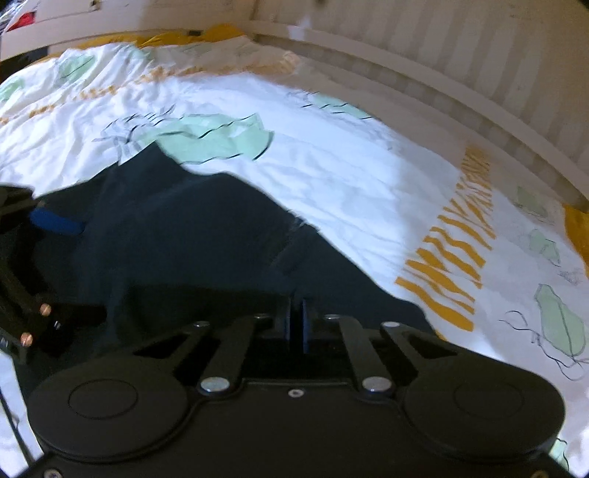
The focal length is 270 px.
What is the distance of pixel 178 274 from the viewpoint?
0.150m

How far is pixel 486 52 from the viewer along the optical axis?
62.0cm

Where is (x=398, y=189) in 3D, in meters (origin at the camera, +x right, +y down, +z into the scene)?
(0.159, -0.085, 0.405)

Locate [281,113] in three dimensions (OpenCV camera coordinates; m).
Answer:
(-0.035, -0.276, 0.536)

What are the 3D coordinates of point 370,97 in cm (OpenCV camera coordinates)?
(25.6, -51.0, 83.7)

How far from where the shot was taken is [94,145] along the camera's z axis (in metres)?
0.303

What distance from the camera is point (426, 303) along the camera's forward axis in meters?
0.244

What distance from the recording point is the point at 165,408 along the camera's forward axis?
43 millimetres

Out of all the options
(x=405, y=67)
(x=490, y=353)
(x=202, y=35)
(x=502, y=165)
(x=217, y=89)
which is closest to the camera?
(x=490, y=353)

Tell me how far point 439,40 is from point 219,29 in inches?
38.65

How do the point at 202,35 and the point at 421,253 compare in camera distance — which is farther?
the point at 202,35

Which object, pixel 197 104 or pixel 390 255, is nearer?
pixel 390 255

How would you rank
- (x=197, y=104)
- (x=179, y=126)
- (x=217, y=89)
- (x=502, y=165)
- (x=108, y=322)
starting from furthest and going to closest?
(x=502, y=165), (x=217, y=89), (x=197, y=104), (x=179, y=126), (x=108, y=322)

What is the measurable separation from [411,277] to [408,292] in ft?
0.080

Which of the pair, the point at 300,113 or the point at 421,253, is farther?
the point at 300,113

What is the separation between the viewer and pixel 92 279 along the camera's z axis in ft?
0.462

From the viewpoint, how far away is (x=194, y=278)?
150 mm

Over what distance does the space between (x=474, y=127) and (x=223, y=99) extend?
0.854 m

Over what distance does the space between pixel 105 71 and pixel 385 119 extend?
852 mm

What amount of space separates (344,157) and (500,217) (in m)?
0.359

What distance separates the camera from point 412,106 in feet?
2.800

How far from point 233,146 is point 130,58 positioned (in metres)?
0.650

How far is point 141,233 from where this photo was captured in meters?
0.166
